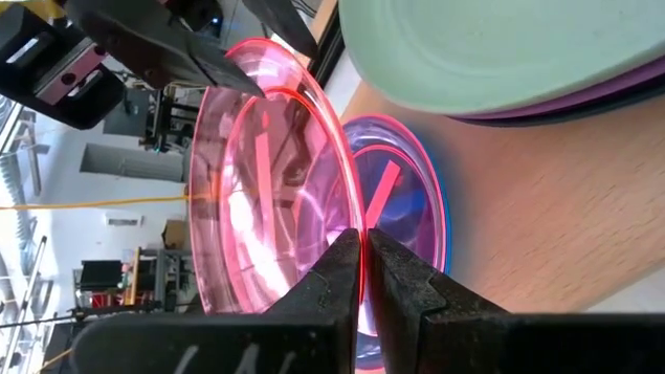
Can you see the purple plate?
yes
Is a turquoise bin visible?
no
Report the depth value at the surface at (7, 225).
roughly 4163 mm
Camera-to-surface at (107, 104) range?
roughly 178 mm
